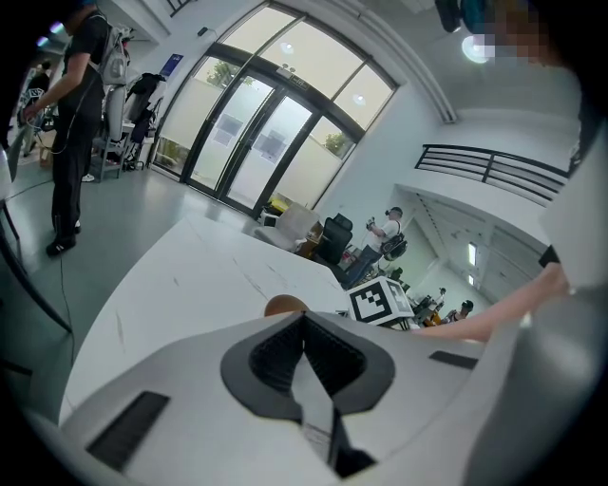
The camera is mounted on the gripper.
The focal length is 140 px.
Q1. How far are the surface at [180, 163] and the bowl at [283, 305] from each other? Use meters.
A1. 3.28m

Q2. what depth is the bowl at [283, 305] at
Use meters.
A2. 0.31m

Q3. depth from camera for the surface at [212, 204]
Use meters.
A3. 2.28m

